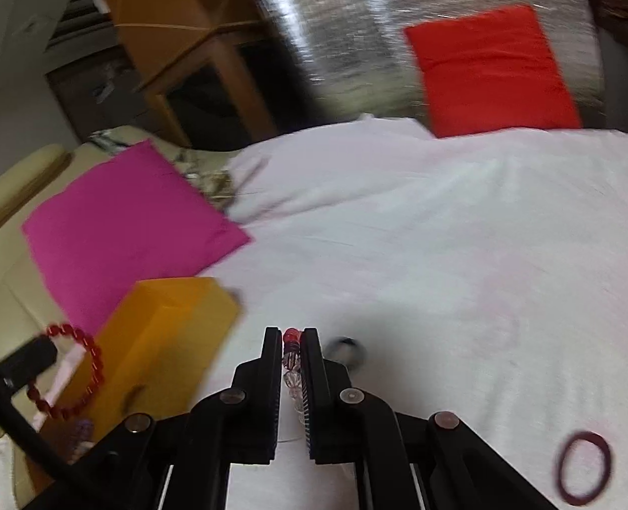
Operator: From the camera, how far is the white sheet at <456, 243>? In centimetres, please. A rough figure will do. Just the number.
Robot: 32
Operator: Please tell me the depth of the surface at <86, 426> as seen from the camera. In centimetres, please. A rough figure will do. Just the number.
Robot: 29
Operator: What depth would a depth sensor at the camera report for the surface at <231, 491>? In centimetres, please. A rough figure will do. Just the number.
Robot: 19
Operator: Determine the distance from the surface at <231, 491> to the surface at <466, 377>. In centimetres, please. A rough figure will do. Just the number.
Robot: 21
